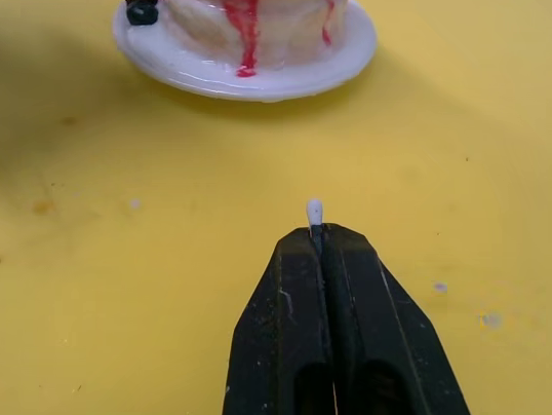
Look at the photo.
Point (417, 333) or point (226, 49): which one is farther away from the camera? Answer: Point (226, 49)
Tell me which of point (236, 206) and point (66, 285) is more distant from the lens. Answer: Point (236, 206)
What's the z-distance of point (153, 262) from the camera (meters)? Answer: 0.12 m
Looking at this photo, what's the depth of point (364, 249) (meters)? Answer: 0.08 m
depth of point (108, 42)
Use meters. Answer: 0.19 m
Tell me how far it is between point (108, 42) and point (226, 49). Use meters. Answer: 0.07 m
